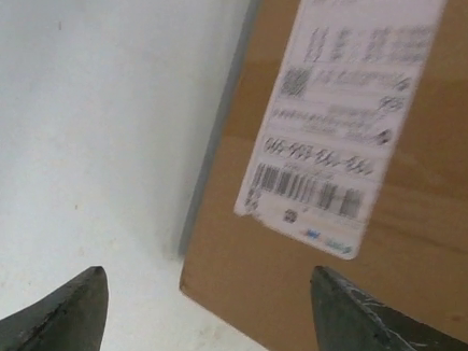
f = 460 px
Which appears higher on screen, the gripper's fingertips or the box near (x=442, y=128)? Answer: the box near (x=442, y=128)
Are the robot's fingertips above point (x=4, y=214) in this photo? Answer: no
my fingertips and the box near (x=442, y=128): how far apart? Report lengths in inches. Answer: 3.8
